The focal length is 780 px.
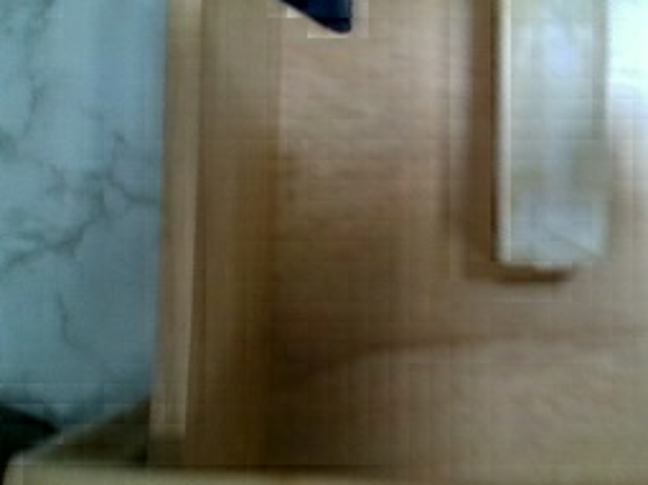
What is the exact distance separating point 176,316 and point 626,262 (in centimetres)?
14.7

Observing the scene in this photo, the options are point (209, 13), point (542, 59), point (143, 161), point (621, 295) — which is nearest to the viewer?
point (209, 13)

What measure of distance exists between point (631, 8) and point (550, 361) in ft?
0.388

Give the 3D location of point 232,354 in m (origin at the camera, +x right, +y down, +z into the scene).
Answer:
(-0.025, 0.030, 0.215)

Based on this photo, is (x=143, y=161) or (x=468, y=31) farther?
(x=143, y=161)

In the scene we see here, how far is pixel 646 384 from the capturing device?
0.799 feet

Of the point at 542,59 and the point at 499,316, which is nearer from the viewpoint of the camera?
the point at 542,59

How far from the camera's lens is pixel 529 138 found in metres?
0.222

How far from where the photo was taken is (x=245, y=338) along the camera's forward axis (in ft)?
0.744

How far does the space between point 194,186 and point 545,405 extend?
0.137 metres

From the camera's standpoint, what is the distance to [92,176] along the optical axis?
12.16 inches

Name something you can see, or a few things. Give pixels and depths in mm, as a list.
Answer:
- butter [552, 100]: 221 mm

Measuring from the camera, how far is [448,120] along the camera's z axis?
10.12 inches

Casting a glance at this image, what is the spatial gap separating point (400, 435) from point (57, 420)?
0.448ft

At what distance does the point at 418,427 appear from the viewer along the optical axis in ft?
0.833

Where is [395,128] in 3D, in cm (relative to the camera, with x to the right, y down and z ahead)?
(2.4, -3.8, 26.0)

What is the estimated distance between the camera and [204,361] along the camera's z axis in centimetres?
18.9

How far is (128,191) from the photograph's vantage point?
307mm
